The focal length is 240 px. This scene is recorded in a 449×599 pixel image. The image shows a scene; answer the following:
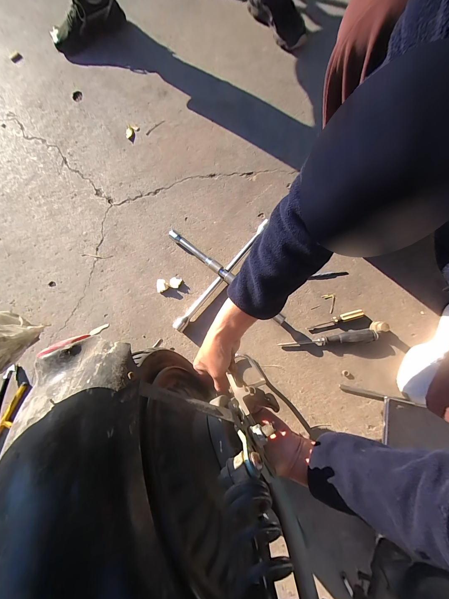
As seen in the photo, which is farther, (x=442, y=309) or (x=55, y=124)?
(x=55, y=124)

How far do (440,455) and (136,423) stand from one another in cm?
34.1

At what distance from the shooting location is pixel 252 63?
610 millimetres

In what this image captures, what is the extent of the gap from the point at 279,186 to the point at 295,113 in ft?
0.70

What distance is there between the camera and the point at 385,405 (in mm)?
473

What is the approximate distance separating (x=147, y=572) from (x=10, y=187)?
0.80 m

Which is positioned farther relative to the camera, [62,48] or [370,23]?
[62,48]

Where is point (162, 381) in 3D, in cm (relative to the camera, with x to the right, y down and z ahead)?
(-8.3, 10.8, 31.6)

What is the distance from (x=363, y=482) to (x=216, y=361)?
0.756 feet

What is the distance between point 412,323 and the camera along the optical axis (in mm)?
498

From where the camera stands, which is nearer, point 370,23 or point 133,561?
point 133,561

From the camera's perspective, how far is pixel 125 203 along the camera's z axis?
0.57 metres

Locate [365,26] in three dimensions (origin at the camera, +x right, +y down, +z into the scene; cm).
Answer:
(12.1, -23.5, 19.5)

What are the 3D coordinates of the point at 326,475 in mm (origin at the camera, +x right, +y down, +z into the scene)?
(135, 232, 325)

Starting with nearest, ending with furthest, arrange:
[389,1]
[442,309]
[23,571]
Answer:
[23,571]
[389,1]
[442,309]

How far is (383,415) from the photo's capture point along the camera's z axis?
18.74 inches

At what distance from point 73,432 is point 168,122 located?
69.2cm

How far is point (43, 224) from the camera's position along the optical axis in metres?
0.57

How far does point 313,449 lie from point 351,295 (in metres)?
0.32

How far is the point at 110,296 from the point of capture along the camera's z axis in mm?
545

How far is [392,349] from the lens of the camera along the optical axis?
49.0cm

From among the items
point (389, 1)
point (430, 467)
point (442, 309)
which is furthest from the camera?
point (442, 309)

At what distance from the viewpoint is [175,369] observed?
35.8cm
